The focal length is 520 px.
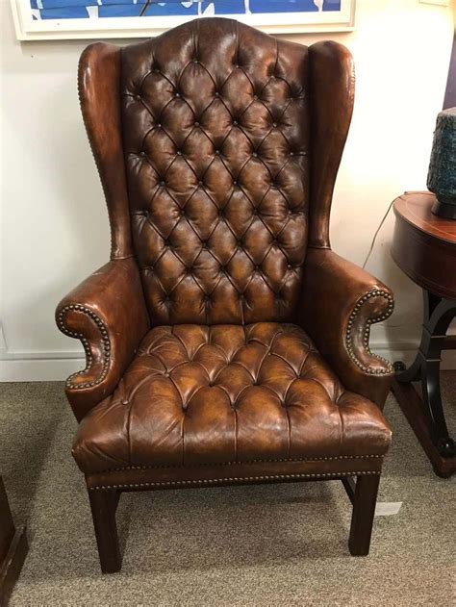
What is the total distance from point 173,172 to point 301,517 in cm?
106

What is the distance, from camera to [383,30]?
1.62 m

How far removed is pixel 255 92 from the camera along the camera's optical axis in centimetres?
151

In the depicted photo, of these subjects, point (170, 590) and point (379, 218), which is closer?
point (170, 590)

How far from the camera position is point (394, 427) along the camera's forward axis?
71.1 inches

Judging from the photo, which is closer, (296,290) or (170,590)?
(170,590)

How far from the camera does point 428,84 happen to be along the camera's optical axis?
170 centimetres

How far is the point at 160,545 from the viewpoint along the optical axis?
1.38m

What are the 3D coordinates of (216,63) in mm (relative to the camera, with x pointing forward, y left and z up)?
(1473, 32, 682)

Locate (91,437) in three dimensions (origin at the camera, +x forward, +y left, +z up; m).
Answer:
(1.12, 0.29, -0.29)

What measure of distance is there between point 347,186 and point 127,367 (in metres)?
1.02

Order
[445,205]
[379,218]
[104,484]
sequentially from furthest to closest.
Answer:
[379,218], [445,205], [104,484]

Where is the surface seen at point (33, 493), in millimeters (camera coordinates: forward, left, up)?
(1556, 586, -570)

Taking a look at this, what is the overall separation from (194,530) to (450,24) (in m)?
1.71

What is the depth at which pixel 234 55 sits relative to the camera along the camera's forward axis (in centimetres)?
148

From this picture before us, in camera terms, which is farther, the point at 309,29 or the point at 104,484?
the point at 309,29

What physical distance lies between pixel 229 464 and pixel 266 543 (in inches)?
14.5

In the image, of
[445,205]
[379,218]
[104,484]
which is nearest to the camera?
[104,484]

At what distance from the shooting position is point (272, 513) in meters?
1.47

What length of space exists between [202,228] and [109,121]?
0.40 metres

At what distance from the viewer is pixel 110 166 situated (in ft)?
4.79

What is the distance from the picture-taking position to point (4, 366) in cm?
205

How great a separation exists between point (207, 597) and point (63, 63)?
159cm
